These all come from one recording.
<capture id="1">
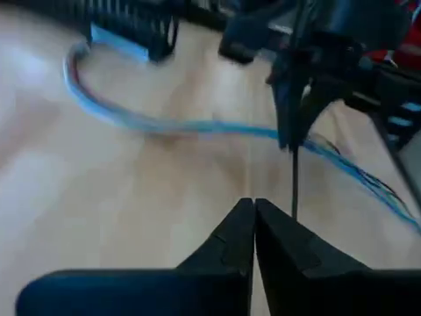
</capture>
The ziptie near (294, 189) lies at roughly 11 inches from the camera.
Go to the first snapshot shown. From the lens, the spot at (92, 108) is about 12 inches away.
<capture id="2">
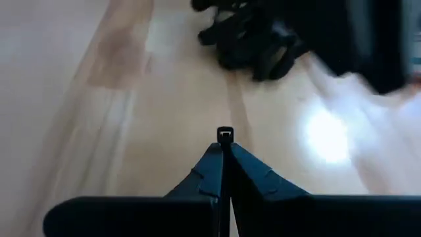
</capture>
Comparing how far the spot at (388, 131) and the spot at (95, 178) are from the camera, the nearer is the spot at (95, 178).
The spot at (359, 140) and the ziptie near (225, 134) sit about 7 inches from each other.
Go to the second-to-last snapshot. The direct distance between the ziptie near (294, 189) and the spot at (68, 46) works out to 14 inches.
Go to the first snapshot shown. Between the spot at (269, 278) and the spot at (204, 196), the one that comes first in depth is the spot at (269, 278).
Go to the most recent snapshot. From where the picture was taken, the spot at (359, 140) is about 8 inches away.
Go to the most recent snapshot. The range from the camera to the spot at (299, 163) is 7 inches.
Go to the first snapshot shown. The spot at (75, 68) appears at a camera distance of 14 inches.
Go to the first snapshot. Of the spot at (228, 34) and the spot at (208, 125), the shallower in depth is the spot at (228, 34).
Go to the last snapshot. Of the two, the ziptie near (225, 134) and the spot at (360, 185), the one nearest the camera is the ziptie near (225, 134).
